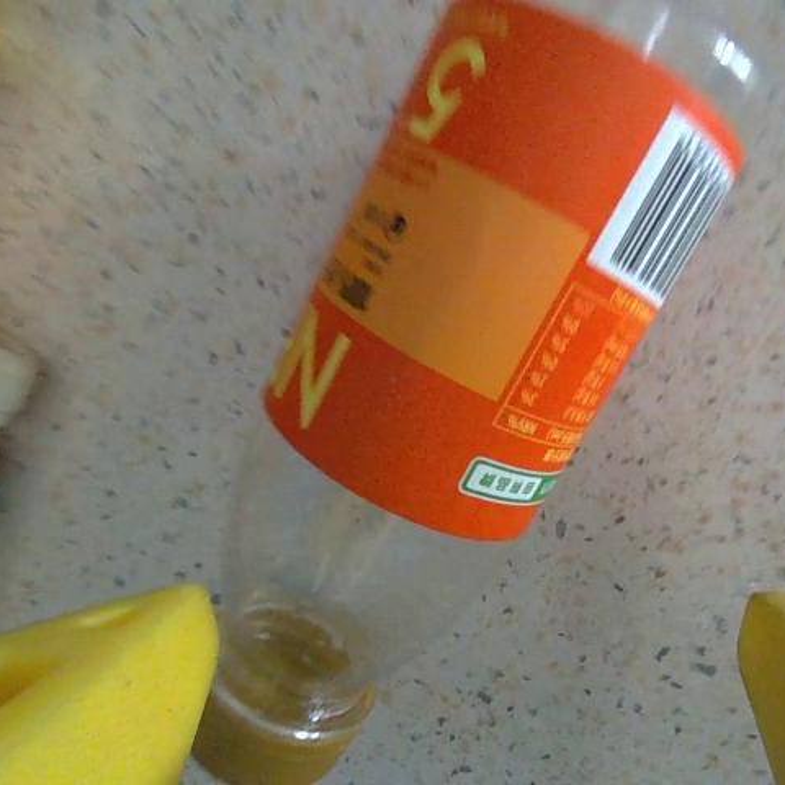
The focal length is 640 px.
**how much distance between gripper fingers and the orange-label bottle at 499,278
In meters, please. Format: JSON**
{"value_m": 0.051}

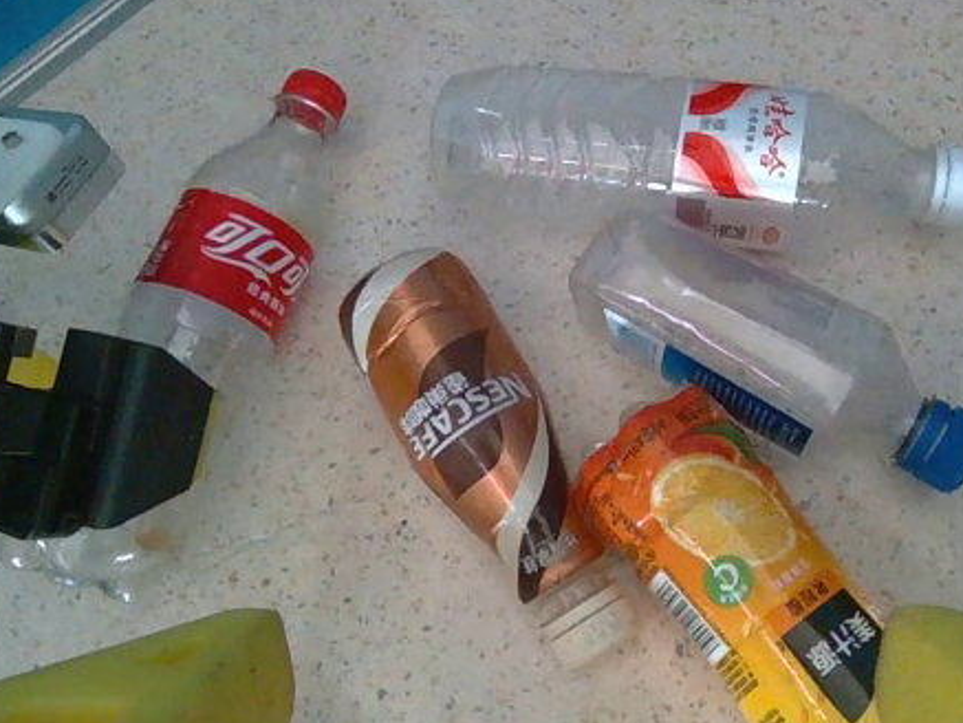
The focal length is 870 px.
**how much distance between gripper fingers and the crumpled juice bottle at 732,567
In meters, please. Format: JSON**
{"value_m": 0.193}

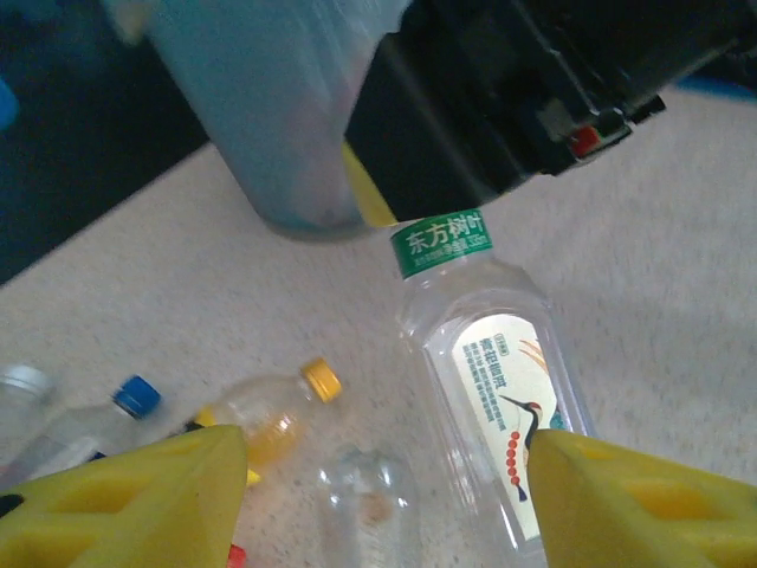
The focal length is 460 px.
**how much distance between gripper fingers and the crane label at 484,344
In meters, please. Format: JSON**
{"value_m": 0.083}

